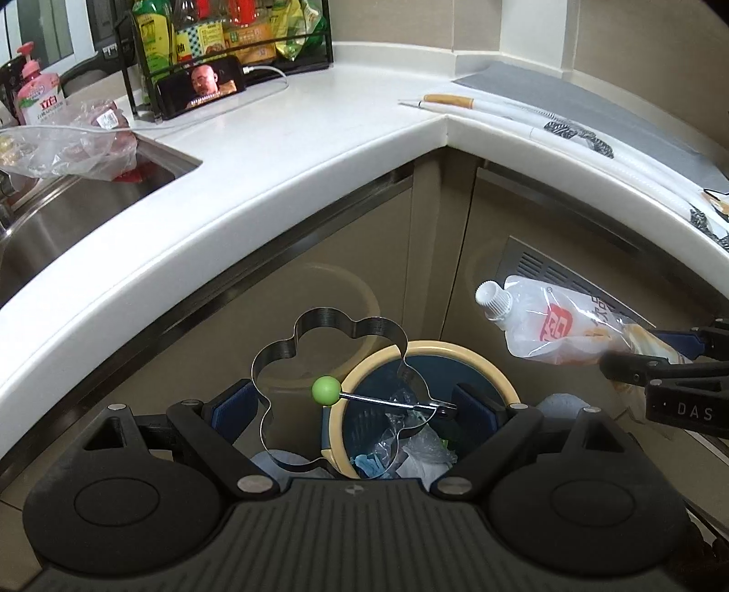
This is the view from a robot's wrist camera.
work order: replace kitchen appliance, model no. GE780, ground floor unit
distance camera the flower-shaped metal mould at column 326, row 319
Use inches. Approx. 6.7 in.
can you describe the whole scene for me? it's a kitchen corner with a white countertop, beige cabinets and a metal sink on the left, with a rack of bottles and packets and a phone on the counter. in front, a black gripper has a flower-shaped metal ring with a green knob on its handle, above a round bin with some plastic in it. on the right, another black gripper has a clear pouch with a white cap.
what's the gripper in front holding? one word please mould
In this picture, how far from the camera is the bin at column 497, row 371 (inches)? Approx. 19.6 in.
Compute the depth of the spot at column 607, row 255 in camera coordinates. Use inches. Approx. 12.1 in.
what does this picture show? a kitchen corner seen from a robot gripper holding a flower-shaped metal mould, with a second gripper holding a clear capped pouch over near a bin.
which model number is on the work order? the model number is GE780.
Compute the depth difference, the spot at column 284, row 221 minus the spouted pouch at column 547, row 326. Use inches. Approx. 3.0 in.
